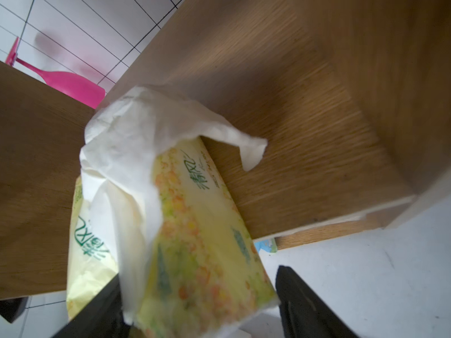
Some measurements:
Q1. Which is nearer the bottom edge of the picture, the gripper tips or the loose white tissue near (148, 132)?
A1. The gripper tips

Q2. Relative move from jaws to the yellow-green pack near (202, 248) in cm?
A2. Left 0.3 cm, then up 2.8 cm, then back 0.8 cm

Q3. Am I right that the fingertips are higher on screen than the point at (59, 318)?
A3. Yes

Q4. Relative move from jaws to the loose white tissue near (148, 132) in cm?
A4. Left 2.8 cm, then up 6.3 cm, then forward 2.1 cm

